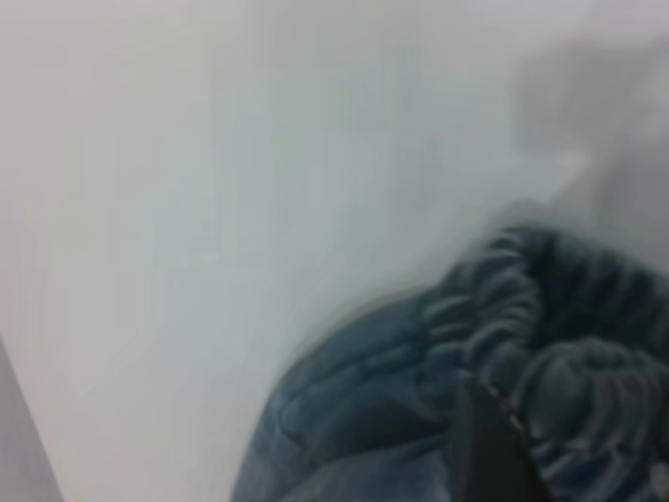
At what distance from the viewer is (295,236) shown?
20.6 cm

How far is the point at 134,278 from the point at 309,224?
105 millimetres

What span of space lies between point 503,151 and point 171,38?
0.101 meters

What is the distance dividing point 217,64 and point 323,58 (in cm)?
3.6

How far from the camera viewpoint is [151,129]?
0.213 metres

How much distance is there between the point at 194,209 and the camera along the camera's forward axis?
0.225 m

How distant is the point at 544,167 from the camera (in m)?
0.151

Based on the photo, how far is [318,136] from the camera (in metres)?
0.179

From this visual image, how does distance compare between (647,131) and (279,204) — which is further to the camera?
(279,204)

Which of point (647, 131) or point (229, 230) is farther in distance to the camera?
point (229, 230)

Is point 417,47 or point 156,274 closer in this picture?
point 417,47

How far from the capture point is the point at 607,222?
0.150m

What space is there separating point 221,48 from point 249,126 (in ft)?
0.076

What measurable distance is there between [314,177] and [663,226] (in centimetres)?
9.2

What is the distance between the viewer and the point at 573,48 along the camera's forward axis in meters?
0.133

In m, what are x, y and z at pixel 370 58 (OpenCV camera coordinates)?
(0.010, -0.049, 0.158)

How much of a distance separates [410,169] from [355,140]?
1.7 cm

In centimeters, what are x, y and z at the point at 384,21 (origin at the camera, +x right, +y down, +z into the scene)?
(1.3, -5.5, 15.1)

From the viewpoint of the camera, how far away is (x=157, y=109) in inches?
8.12

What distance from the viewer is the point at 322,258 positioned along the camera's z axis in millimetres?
205

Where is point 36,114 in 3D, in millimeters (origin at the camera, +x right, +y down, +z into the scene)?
(-110, -54, 241)
